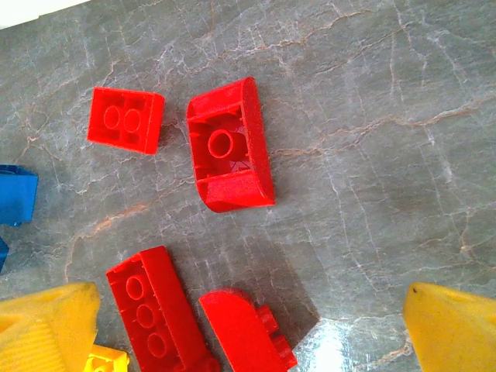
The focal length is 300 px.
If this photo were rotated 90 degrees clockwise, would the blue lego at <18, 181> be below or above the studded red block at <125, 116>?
above
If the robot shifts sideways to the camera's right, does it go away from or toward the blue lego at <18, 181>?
away from
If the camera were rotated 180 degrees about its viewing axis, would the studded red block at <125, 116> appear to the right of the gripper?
yes
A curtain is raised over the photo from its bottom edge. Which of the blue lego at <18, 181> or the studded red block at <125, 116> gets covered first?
the blue lego
